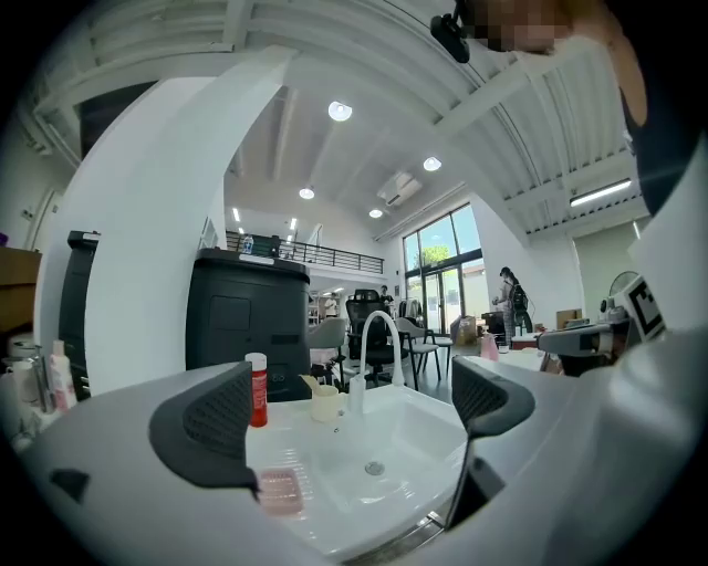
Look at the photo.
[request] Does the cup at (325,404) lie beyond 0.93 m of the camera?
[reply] No
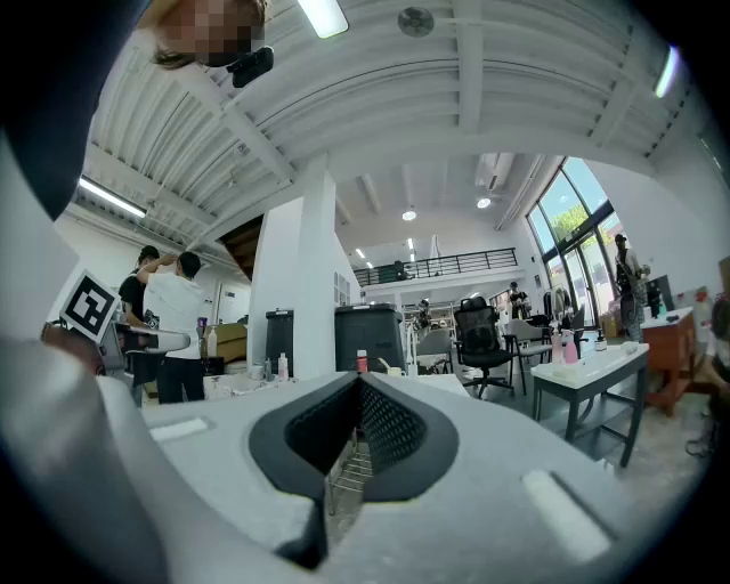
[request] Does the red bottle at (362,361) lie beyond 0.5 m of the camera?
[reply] Yes
